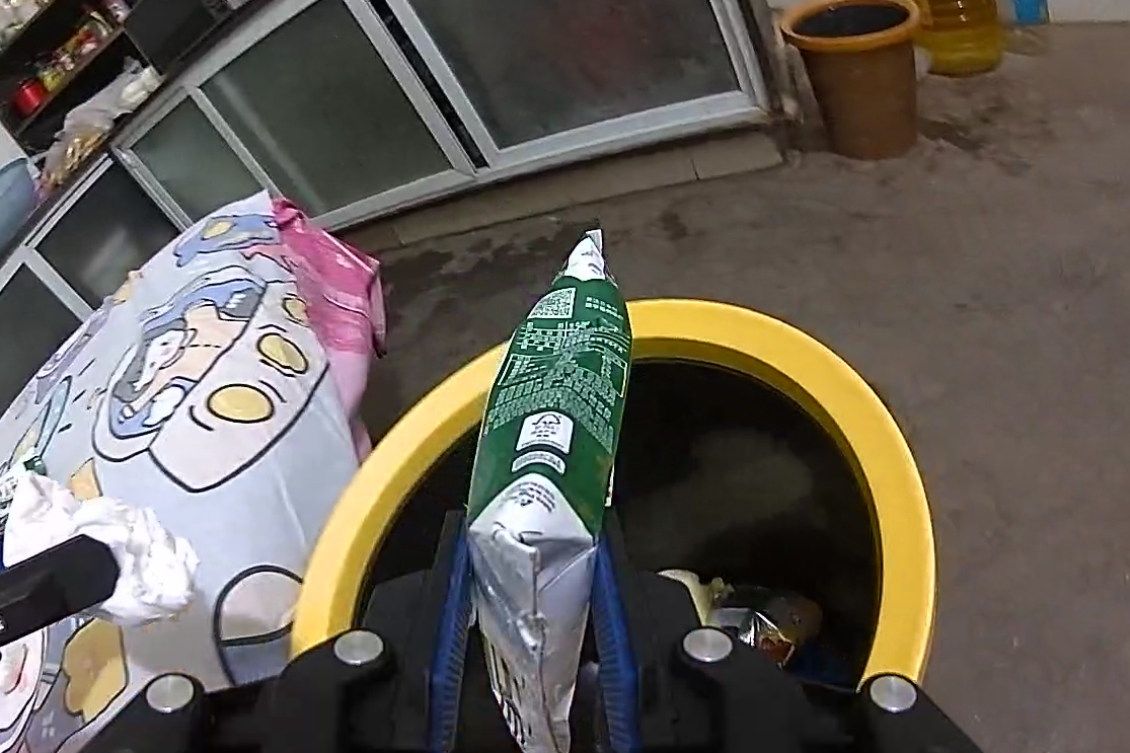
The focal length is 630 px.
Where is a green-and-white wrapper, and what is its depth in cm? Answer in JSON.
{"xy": [542, 467], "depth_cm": 11.4}
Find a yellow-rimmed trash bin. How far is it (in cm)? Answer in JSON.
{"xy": [757, 448], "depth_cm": 27.4}
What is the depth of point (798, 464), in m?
0.25
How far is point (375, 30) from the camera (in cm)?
109.0
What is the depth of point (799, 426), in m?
0.24
